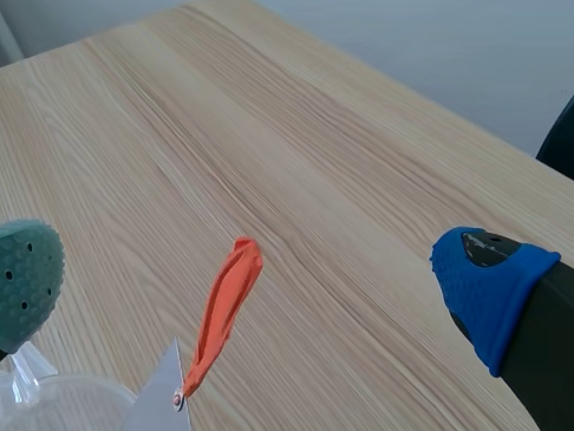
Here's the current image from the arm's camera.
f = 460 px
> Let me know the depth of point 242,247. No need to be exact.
12cm
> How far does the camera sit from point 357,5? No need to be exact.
84cm
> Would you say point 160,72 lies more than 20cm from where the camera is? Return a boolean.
true
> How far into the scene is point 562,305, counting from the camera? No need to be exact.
8cm
